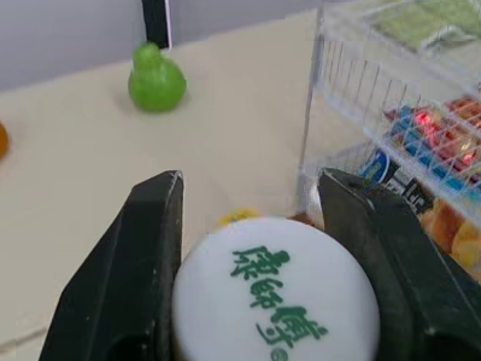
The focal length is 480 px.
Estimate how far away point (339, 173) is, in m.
0.094
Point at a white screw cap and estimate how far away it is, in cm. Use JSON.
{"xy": [276, 318], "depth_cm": 6.7}
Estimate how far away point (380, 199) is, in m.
0.080
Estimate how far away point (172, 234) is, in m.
0.080
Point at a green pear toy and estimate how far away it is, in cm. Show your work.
Position in the image: (156, 80)
Opposite edges: (132, 61), (175, 104)
Apparent size = √((175 − 132)² + (104 − 61)²) = 61 px
Actual size ≈ 7.5 cm
Depth = focal length × actual size ÷ apparent size = 480 × 7.5 ÷ 61 = 59.0 cm
